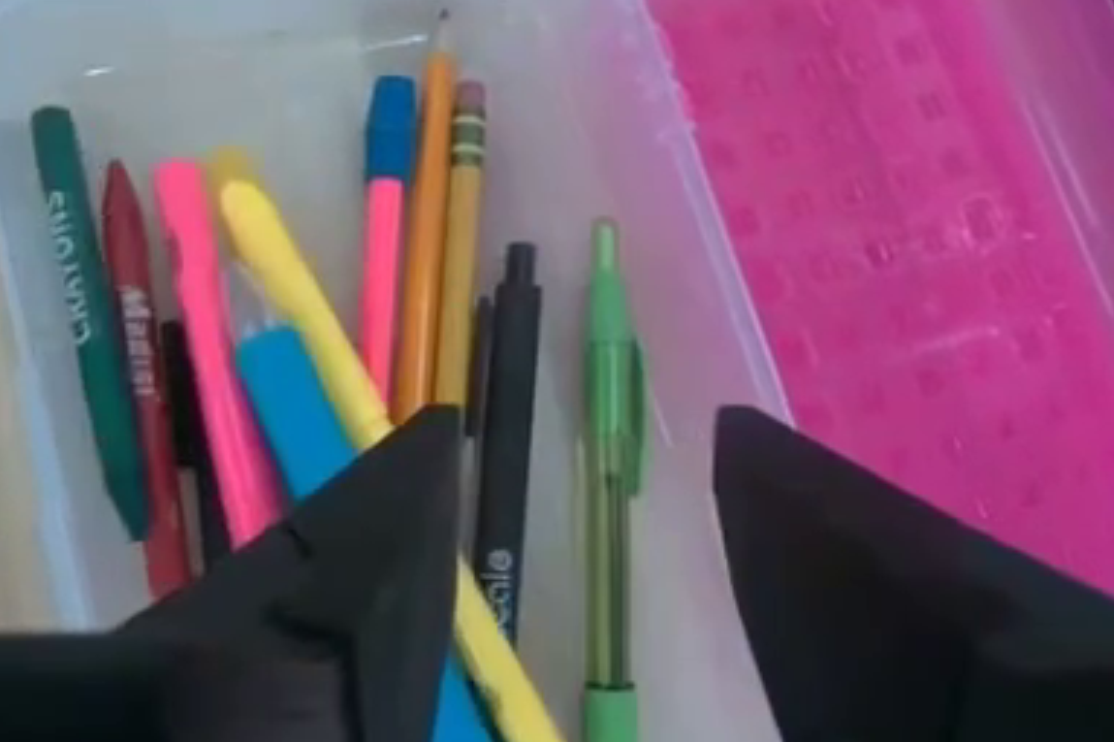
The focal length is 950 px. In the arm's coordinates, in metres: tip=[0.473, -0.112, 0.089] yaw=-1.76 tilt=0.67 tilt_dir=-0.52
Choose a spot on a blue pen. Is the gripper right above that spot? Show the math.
Blue pen: at (312, 452)
Going straight down, the gripper lands at: (436, 486)
Gap right in the image ~ -0.027 m
Gap up in the image ~ 0.004 m
Image right, in the arm's axes = (cos(yaw), sin(yaw)) = (cos(-1.76), sin(-1.76)) = (-0.188, -0.982)
Image up, in the arm's axes = (-sin(yaw), cos(yaw)) = (0.982, -0.188)
Move = gap right * image right + gap up * image up = -0.027 * (-0.188, -0.982) + 0.004 * (0.982, -0.188) = (0.009, 0.026) m
New position = tip + move = (0.473, -0.112) + (0.009, 0.026) = (0.482, -0.086) m
Distance to move = sqrt(0.009**2 + 0.026**2) = 0.028 m
Lined up (within 0.02 m)? 0.028 >= 0.02, so no
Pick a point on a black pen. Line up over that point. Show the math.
Black pen: at (519, 298)
Going straight down, the gripper lands at: (436, 486)
Gap right in the image ~ 0.015 m
Gap up in the image ~ 0.039 m
Image right, in the arm's axes = (cos(yaw), sin(yaw)) = (cos(-1.76), sin(-1.76)) = (-0.188, -0.982)
Image up, in the arm's axes = (-sin(yaw), cos(yaw)) = (0.982, -0.188)
Move = gap right * image right + gap up * image up = 0.015 * (-0.188, -0.982) + 0.039 * (0.982, -0.188) = (0.035, -0.022) m
New position = tip + move = (0.473, -0.112) + (0.035, -0.022) = (0.508, -0.134) m
Distance to move = sqrt(0.035**2 + (-0.022)**2) = 0.041 m
Already lined up (within 0.02 m)? 0.041 >= 0.02, so no
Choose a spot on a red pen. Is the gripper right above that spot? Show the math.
Red pen: at (126, 240)
Going straight down, the gripper lands at: (436, 486)
Gap right in the image ~ -0.065 m
Gap up in the image ~ 0.045 m
Image right, in the arm's axes = (cos(yaw), sin(yaw)) = (cos(-1.76), sin(-1.76)) = (-0.188, -0.982)
Image up, in the arm's axes = (-sin(yaw), cos(yaw)) = (0.982, -0.188)
Move = gap right * image right + gap up * image up = -0.065 * (-0.188, -0.982) + 0.045 * (0.982, -0.188) = (0.056, 0.055) m
New position = tip + move = (0.473, -0.112) + (0.056, 0.055) = (0.529, -0.057) m
Distance to move = sqrt(0.056**2 + 0.055**2) = 0.078 m
Lined up (within 0.02 m)? 0.078 >= 0.02, so no
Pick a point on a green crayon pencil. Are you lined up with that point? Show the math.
Green crayon pencil: at (53, 129)
Going straight down, the gripper lands at: (436, 486)
Gap right in the image ~ -0.081 m
Gap up in the image ~ 0.065 m
Image right, in the arm's axes = (cos(yaw), sin(yaw)) = (cos(-1.76), sin(-1.76)) = (-0.188, -0.982)
Image up, in the arm's axes = (-sin(yaw), cos(yaw)) = (0.982, -0.188)
Move = gap right * image right + gap up * image up = -0.081 * (-0.188, -0.982) + 0.065 * (0.982, -0.188) = (0.079, 0.067) m
New position = tip + move = (0.473, -0.112) + (0.079, 0.067) = (0.552, -0.045) m
Distance to move = sqrt(0.079**2 + 0.067**2) = 0.104 m
Lined up (within 0.02 m)? 0.104 >= 0.02, so no
